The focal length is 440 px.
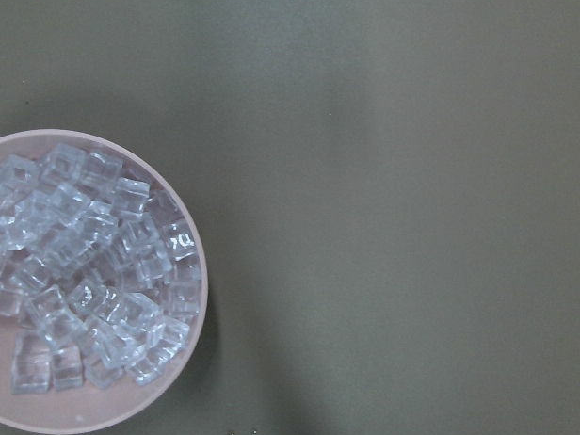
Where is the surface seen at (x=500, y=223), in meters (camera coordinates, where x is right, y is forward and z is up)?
(0.181, 0.375, -0.005)

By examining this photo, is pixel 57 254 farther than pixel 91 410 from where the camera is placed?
Yes

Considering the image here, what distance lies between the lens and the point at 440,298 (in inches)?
14.85

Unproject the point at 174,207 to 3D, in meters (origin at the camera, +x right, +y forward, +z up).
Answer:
(-0.082, 0.310, 0.007)

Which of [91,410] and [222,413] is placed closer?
[91,410]

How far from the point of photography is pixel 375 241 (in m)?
0.375

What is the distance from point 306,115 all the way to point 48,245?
22.7 centimetres

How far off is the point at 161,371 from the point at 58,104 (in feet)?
0.790

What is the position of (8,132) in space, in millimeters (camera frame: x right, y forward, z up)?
(-241, 372, 73)

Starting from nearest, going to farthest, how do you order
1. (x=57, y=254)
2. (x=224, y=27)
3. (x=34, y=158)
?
(x=34, y=158) < (x=57, y=254) < (x=224, y=27)

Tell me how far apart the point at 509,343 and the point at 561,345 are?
46 millimetres

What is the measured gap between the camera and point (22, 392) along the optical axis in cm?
30.8

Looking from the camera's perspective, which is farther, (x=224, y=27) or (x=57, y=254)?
(x=224, y=27)

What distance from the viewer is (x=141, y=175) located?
306mm

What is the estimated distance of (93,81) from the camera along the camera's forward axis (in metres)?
0.370

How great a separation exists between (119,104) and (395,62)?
0.782 feet

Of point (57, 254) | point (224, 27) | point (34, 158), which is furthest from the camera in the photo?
point (224, 27)

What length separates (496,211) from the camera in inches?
14.75

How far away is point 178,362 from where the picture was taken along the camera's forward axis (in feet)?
0.951

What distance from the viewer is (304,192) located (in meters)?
0.374

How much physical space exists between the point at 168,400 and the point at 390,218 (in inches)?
9.85

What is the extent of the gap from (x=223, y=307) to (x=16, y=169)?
0.620 feet

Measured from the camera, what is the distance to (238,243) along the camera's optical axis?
1.231 ft
